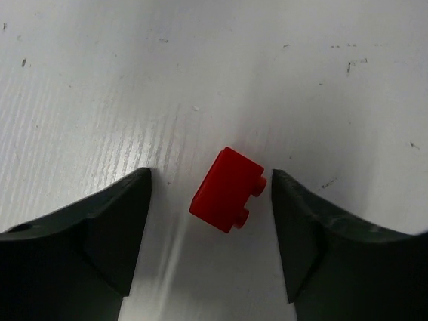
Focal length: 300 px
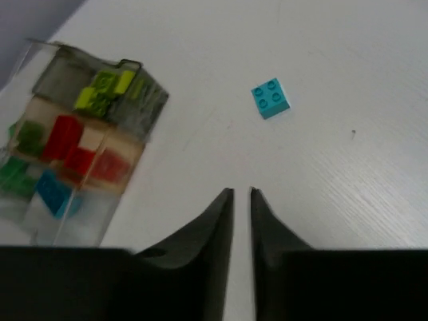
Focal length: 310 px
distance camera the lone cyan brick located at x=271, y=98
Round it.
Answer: 13 inches
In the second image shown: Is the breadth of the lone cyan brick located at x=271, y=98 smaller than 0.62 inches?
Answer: No
